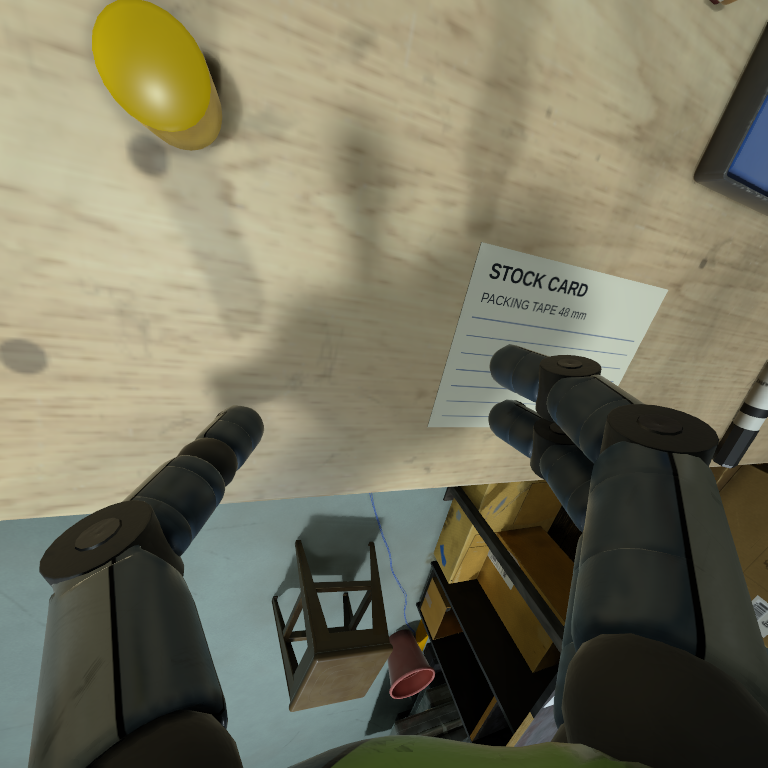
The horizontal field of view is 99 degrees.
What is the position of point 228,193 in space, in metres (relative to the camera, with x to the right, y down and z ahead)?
(-0.057, -0.070, 0.120)

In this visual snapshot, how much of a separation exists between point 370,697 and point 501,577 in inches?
64.84

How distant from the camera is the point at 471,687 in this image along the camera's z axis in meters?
1.625

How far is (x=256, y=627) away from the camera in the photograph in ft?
5.268

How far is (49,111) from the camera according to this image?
0.098 meters

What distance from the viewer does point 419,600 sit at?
196.6 cm

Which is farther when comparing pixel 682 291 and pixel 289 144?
pixel 682 291

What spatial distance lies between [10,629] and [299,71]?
1976 millimetres

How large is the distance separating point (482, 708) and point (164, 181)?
7.324 ft

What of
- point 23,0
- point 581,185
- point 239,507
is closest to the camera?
point 23,0

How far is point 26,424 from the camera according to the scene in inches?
5.18

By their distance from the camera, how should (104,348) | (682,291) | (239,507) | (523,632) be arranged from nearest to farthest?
(104,348) → (682,291) → (239,507) → (523,632)

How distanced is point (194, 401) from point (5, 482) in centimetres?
8.2

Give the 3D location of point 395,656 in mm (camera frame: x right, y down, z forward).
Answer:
(68, 1601, 1921)

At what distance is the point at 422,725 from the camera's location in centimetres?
187.7

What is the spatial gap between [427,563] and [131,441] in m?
1.976

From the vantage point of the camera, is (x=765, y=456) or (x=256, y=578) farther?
(x=256, y=578)

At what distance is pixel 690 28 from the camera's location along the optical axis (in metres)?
0.147

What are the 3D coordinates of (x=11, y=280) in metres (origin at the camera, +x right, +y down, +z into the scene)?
(-0.127, -0.035, 0.112)

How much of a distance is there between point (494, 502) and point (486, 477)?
4.552 ft

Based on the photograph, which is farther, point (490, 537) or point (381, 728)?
point (381, 728)

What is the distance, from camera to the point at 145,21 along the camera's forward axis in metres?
0.078

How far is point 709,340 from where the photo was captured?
9.88 inches
